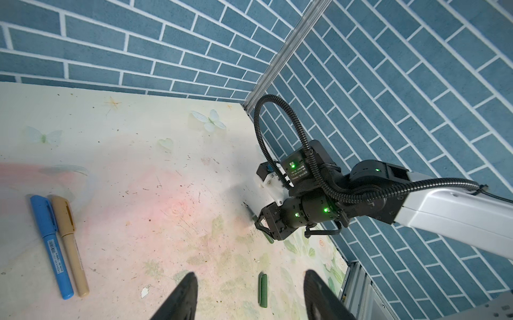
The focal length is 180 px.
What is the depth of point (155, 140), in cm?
41.6
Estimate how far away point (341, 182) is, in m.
0.259
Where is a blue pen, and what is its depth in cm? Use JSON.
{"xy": [41, 207], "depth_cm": 24.8}
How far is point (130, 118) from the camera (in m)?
0.408
